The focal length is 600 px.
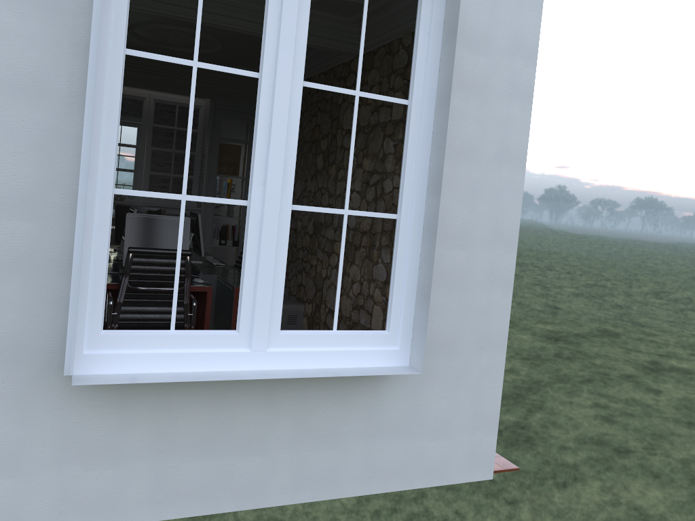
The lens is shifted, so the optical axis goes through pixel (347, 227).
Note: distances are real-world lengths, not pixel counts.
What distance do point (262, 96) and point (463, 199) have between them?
47.8 inches

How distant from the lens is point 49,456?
7.96 feet

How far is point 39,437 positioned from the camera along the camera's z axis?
2.41m

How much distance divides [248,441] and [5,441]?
99 cm

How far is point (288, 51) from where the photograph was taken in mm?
2569

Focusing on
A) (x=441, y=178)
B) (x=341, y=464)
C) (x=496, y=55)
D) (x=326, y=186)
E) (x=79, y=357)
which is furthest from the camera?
(x=326, y=186)

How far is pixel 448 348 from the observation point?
10.4 feet

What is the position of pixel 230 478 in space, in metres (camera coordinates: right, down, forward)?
(-0.53, 1.15, 2.74)

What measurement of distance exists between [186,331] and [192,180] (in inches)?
239

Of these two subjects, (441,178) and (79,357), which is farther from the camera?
(441,178)

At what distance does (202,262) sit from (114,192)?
3624 mm

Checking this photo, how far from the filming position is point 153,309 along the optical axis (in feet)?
13.7

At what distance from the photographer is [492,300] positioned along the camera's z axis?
3277 mm

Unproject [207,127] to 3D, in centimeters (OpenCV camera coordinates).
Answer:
(-188, -133, 805)

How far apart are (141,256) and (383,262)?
179 cm

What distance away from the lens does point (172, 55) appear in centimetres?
711

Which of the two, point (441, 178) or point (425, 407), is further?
point (425, 407)

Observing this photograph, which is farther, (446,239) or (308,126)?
(308,126)

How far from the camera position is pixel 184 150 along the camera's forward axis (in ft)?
27.0

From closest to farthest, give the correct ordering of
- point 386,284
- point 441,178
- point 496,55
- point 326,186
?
1. point 441,178
2. point 496,55
3. point 386,284
4. point 326,186

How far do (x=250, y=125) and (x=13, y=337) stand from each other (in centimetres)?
615

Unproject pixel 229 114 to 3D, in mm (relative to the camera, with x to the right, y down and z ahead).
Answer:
(-1594, -1517, 8089)

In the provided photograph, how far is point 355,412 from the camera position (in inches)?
117
